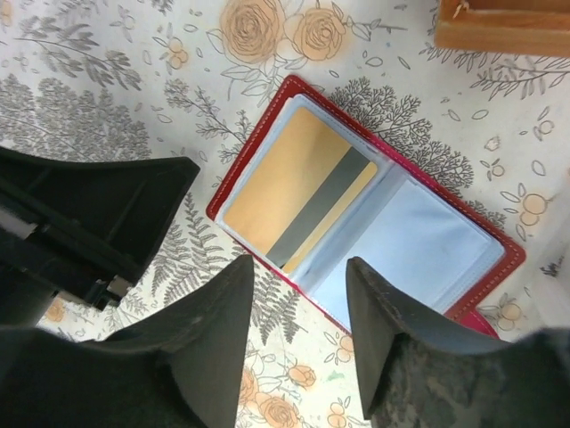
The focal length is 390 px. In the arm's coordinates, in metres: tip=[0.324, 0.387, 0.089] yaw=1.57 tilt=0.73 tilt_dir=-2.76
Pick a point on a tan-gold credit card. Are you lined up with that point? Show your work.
Tan-gold credit card: at (312, 174)
Where the gripper would land if lowered straight down: (342, 224)
Offset right in the picture: about -0.017 m
Offset up in the picture: about 0.028 m
Picture right, in the arm's axes = (cos(yaw), sin(yaw)) = (cos(1.57), sin(1.57)) = (0.001, 1.000)
Picture up, in the arm's axes = (-sin(yaw), cos(yaw)) = (-1.000, 0.001)
Move = offset right * picture right + offset up * picture up = -0.017 * (0.001, 1.000) + 0.028 * (-1.000, 0.001) = (-0.028, -0.017) m
Goal = tip + move = (0.324, 0.387) + (-0.028, -0.017) = (0.296, 0.370) m
Length of the move = sqrt((-0.028)^2 + (-0.017)^2) = 0.033 m
Lined up (within 0.02 m)? 0.033 >= 0.02, so no
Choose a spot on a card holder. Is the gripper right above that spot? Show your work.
Card holder: at (324, 200)
Where the gripper would land if lowered straight down: (342, 224)
Offset right in the picture: about -0.010 m
Offset up in the picture: about 0.014 m
Picture right, in the arm's axes = (cos(yaw), sin(yaw)) = (cos(1.57), sin(1.57)) = (0.001, 1.000)
Picture up, in the arm's axes = (-sin(yaw), cos(yaw)) = (-1.000, 0.001)
Move = offset right * picture right + offset up * picture up = -0.010 * (0.001, 1.000) + 0.014 * (-1.000, 0.001) = (-0.014, -0.010) m
Goal = tip + move = (0.324, 0.387) + (-0.014, -0.010) = (0.310, 0.377) m
Length of the move = sqrt((-0.014)^2 + (-0.010)^2) = 0.017 m
Lined up (within 0.02 m)? 0.017 < 0.02, so yes
